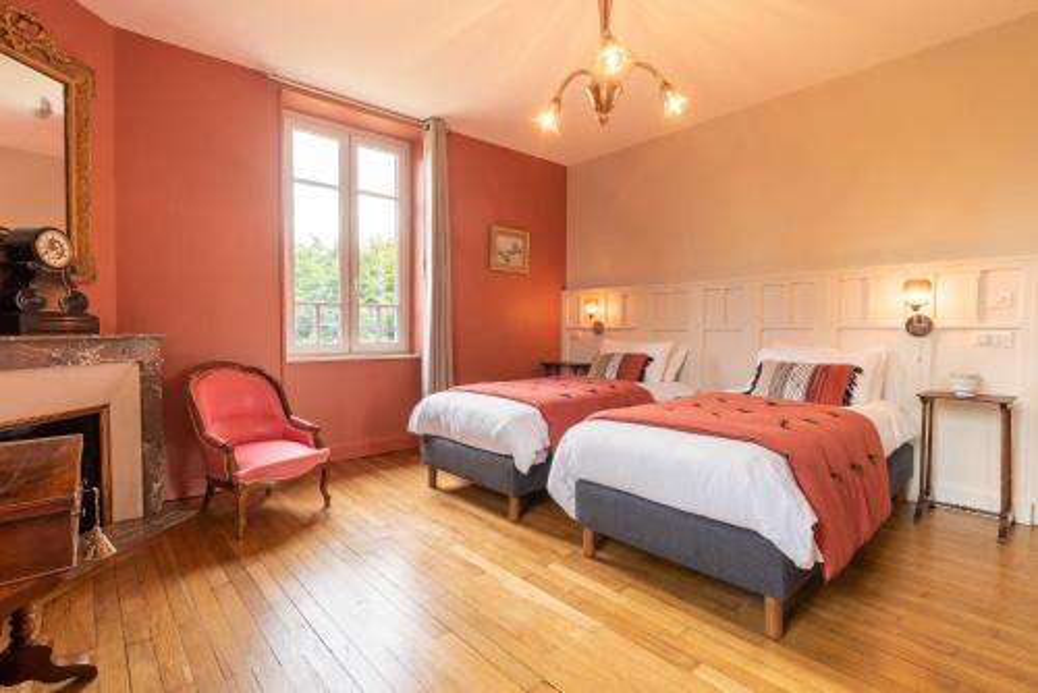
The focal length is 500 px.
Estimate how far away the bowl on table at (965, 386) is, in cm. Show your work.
Edge pixels: (950, 385), (981, 385)
Physical span ≈ 18.3 cm
Span in the image = 981 - 950 = 31 px
Distance from the camera = focal length × physical span / span in the image = 500 × 18.3 / 31 = 295.2 cm
